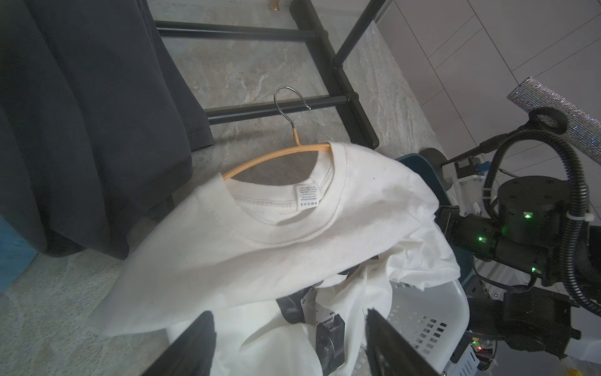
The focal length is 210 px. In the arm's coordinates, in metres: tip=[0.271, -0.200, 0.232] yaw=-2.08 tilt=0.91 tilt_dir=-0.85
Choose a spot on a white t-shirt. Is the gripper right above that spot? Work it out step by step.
White t-shirt: pixel (236, 249)
Spot straight below the gripper: (247, 301)
Gap right in the picture ≈ -0.012 m
Gap up in the picture ≈ 0.040 m
Picture right, in the arm's axes = (cos(yaw), sin(yaw)) = (cos(-2.08), sin(-2.08)) = (-0.487, -0.873)
Picture up, in the arm's axes = (-sin(yaw), cos(yaw)) = (0.873, -0.487)
Move = gap right * picture right + gap up * picture up = -0.012 * (-0.487, -0.873) + 0.040 * (0.873, -0.487) = (0.041, -0.009) m
Target = tip + move = (0.271, -0.200) + (0.041, -0.009) = (0.312, -0.209) m
Length of the move = sqrt(0.041^2 + (-0.009)^2) = 0.042 m
Lined up (within 0.02 m)? 0.042 >= 0.02, so no
